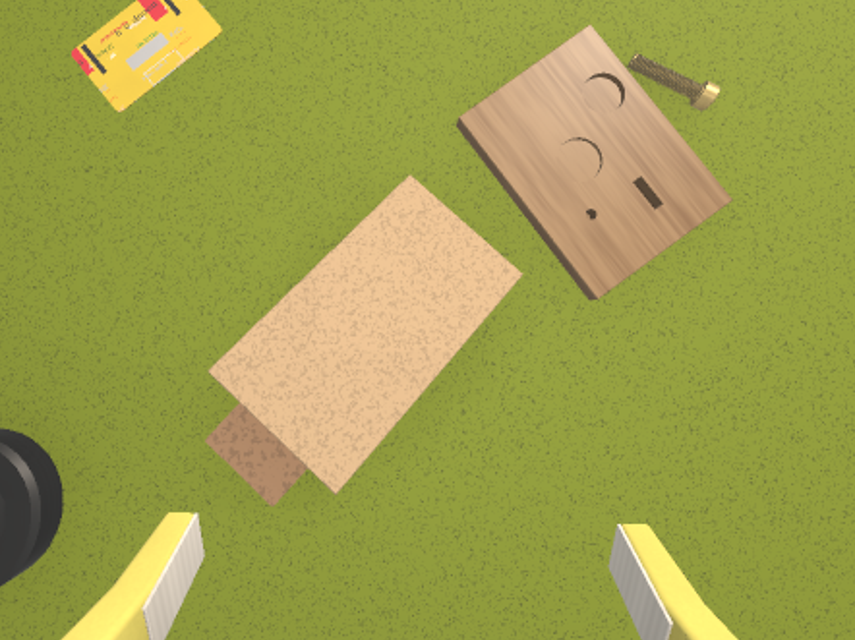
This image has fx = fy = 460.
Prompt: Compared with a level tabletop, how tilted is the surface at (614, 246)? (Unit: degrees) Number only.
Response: 0

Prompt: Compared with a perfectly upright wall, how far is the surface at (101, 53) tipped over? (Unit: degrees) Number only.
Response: 90

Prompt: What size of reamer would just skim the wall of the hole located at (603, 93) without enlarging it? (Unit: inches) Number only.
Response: 1

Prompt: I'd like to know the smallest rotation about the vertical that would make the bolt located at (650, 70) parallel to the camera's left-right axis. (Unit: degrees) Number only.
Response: 28

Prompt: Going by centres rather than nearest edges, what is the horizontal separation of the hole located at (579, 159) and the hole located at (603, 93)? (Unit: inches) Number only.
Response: 2

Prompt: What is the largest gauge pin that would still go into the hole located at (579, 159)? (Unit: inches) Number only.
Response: 1

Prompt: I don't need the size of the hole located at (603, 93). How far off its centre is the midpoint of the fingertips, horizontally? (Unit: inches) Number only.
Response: 9

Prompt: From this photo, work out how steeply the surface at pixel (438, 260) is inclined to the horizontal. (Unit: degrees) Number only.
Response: 13

